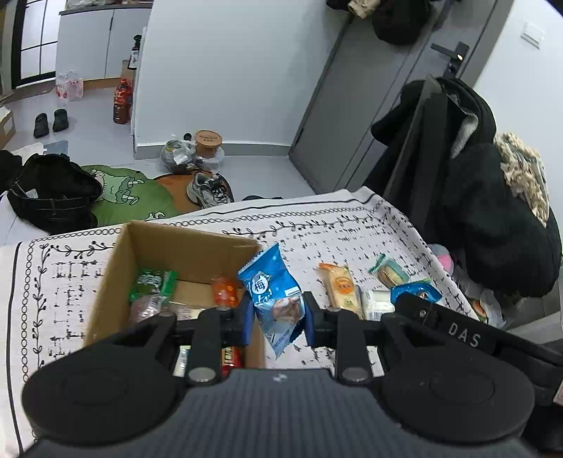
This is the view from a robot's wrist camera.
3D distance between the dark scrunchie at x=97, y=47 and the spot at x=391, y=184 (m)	No dark scrunchie visible.
range the spot at x=421, y=423 to the spot at x=384, y=93 (m)	1.208
distance camera to the spot at x=254, y=390 (m)	0.054
